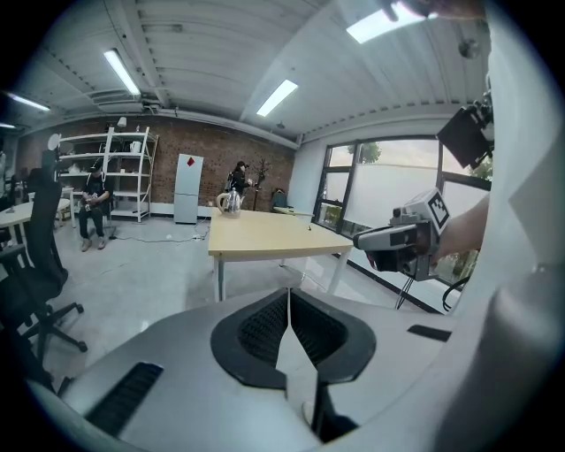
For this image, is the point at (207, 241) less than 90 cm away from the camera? No.
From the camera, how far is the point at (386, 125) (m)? About 1.536 m.
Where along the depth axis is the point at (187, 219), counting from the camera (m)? About 2.382 m.
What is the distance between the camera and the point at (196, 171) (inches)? About 86.5 in.
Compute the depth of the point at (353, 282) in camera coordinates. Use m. About 1.608 m.
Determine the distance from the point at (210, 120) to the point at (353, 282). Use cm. About 393.2 cm.
